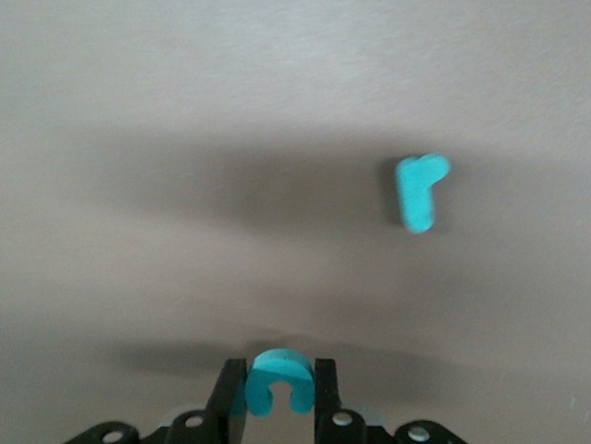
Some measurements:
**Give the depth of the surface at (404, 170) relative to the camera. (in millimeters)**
151 millimeters

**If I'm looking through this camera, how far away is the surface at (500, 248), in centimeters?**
16.3 centimeters

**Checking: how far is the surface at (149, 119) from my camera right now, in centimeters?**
15.6 centimeters

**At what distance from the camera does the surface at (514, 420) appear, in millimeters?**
181 millimeters

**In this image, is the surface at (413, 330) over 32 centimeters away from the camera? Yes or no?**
No

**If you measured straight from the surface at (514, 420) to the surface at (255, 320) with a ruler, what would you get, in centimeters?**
11.4 centimeters

